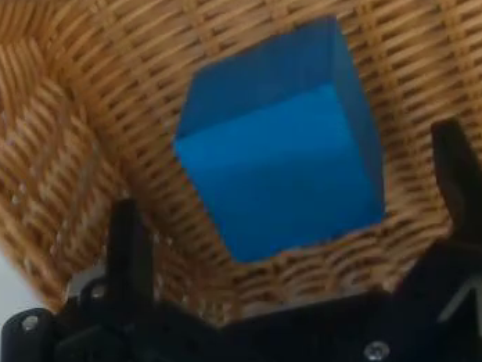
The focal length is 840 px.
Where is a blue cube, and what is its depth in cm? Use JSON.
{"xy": [279, 146], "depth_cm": 24.1}
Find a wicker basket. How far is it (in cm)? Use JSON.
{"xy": [40, 64], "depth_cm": 29.1}
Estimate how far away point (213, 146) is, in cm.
24.5
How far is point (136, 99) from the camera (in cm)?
29.9
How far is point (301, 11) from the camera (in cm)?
26.9
